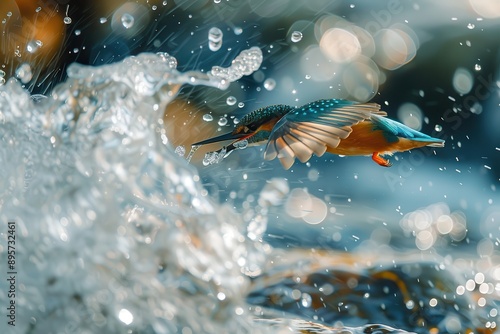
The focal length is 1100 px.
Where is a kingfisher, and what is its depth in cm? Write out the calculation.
Pixel: (322, 131)
Endpoints: (194, 143), (442, 141)
Size in the image = √((442 − 194)² + (143 − 141)²) = 248 px
Physical size ≈ 16.5 cm
Depth = focal length × physical size ÷ size in the image = 1100 × 16.5 ÷ 248 = 73.2 cm
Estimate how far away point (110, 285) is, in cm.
64.3
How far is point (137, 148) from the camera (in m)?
0.678
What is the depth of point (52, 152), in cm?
69.3
